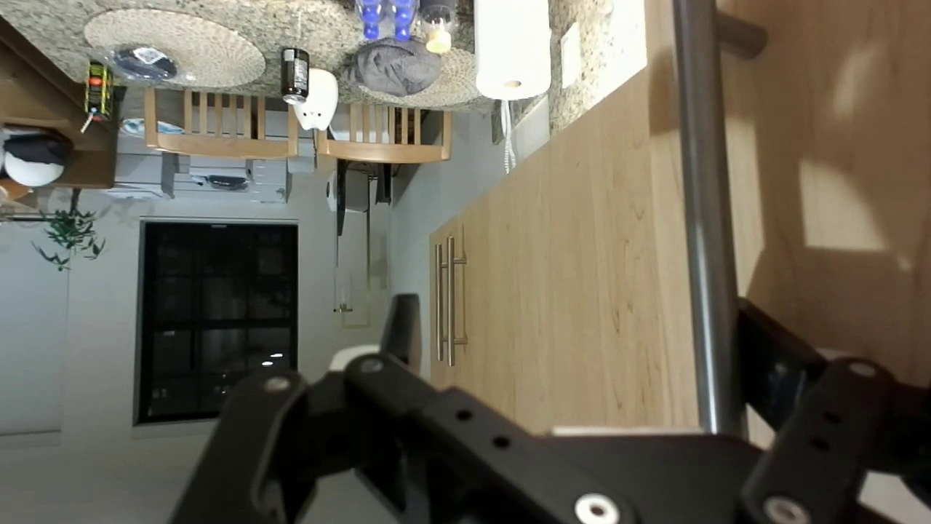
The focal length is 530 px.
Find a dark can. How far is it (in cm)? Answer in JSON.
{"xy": [295, 59], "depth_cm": 126.6}
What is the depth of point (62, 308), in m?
4.238
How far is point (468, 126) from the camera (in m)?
2.023
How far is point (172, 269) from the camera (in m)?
4.576
